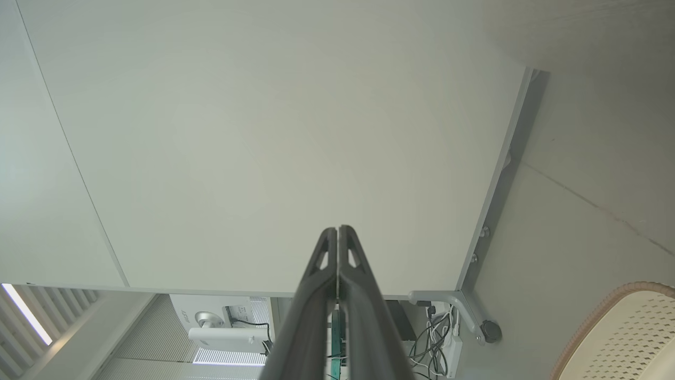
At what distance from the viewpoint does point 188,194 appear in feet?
2.298

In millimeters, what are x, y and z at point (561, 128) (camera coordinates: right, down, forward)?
(489, -134, 562)

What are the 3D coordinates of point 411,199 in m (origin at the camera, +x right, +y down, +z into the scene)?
(0.206, 0.026, 0.733)

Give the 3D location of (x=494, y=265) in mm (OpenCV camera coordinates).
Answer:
(471, 228, 783)

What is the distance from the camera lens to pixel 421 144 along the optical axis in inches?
26.38

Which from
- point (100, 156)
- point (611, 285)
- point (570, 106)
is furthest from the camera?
point (100, 156)

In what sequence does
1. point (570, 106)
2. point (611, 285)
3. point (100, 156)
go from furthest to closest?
point (100, 156) → point (570, 106) → point (611, 285)

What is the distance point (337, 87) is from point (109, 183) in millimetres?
650

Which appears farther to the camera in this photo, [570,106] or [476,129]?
[476,129]

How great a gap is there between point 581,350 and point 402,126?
0.515m

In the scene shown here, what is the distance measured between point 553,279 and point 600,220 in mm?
173

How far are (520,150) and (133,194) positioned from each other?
41.23 inches

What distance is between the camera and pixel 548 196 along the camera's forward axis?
0.591 meters

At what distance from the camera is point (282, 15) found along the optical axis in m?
0.542

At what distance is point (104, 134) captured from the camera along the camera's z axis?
0.622 meters

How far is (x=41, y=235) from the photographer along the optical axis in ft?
2.401

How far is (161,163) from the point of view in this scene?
66.1 centimetres

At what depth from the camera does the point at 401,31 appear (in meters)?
0.564

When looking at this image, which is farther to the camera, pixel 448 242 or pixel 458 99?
pixel 448 242

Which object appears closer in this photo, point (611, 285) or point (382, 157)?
point (611, 285)

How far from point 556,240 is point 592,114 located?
0.879 ft

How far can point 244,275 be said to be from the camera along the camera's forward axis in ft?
2.692

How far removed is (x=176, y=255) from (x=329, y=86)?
66.7cm
